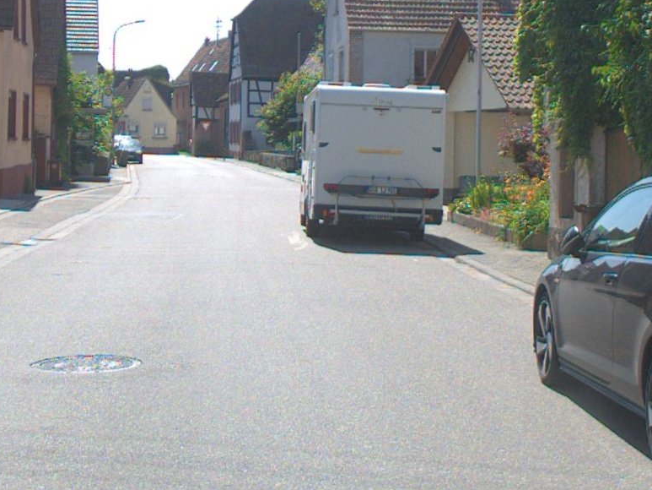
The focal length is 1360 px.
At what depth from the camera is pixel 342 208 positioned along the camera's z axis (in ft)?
77.7

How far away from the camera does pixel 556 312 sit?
949 centimetres

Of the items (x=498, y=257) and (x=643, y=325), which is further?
(x=498, y=257)

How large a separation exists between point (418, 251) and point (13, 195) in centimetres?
1875

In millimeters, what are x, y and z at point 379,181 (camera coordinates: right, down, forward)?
(925, -1059, 23958)

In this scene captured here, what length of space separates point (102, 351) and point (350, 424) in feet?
10.3

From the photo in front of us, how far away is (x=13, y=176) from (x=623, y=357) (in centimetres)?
3205

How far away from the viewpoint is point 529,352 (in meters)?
11.0

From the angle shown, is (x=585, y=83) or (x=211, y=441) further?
(x=585, y=83)

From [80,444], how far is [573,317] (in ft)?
11.2

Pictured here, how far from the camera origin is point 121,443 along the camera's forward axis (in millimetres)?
7234

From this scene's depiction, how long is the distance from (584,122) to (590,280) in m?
10.7

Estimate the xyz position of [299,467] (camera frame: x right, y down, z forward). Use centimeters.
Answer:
(-14, 106, 692)

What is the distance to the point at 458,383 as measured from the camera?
9.46 meters

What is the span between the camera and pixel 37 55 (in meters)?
47.6

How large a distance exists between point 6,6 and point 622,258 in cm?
3090

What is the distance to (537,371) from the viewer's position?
10.1 m

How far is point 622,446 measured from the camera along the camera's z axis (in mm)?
7552

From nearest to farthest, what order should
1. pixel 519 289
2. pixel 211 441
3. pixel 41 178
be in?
pixel 211 441, pixel 519 289, pixel 41 178

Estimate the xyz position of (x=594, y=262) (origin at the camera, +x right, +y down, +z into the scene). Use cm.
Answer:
(159, 9, 832)

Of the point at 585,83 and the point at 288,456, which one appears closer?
the point at 288,456

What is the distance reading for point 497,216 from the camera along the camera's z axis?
26719mm

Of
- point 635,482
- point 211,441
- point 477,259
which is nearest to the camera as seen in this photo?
point 635,482
